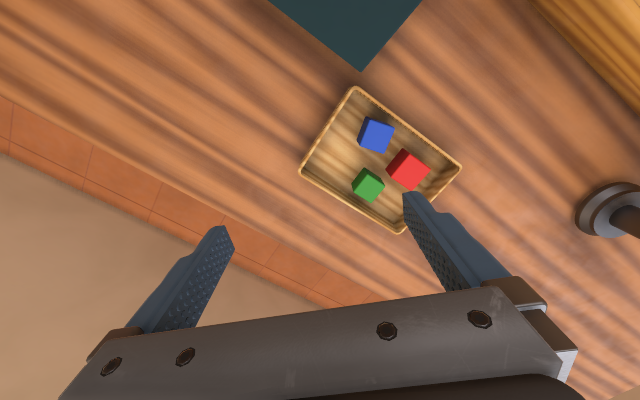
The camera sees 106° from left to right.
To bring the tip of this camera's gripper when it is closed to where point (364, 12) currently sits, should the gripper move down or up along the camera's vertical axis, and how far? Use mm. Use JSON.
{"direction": "up", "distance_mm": 168}

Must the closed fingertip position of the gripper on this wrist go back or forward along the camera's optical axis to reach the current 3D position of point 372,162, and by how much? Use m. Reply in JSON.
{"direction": "forward", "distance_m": 0.192}

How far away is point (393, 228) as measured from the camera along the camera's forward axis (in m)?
0.368

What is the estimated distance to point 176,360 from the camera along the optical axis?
6.1 centimetres

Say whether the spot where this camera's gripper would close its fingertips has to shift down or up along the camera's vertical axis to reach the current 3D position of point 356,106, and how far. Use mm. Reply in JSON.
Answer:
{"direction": "up", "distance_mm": 135}

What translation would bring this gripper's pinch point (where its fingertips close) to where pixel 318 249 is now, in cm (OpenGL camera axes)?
(0.1, -7.1, -26.3)

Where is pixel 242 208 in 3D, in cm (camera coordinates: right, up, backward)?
(-12.3, -1.3, -38.5)

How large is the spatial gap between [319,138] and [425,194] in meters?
0.176

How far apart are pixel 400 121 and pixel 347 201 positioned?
0.123 meters

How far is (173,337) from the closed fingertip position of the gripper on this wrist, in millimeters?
97

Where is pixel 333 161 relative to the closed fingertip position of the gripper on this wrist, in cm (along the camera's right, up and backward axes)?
(2.3, 6.9, -19.2)

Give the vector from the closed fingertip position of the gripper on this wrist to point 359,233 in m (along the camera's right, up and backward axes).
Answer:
(0.069, -0.041, -0.249)

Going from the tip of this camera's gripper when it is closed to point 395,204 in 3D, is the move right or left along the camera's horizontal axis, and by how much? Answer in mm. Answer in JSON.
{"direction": "right", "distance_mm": 120}

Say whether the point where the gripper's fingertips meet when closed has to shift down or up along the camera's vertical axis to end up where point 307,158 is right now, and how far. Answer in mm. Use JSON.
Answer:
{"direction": "up", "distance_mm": 68}

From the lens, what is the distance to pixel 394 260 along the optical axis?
0.426 metres

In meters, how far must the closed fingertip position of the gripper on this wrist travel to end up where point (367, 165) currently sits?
0.216

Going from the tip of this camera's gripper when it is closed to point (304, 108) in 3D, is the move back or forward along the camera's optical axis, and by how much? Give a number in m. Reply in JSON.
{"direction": "forward", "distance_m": 0.165}

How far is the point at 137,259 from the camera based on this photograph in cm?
108.5

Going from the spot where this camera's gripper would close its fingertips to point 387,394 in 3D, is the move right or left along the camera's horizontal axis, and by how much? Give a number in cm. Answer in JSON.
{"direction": "right", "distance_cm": 1.7}
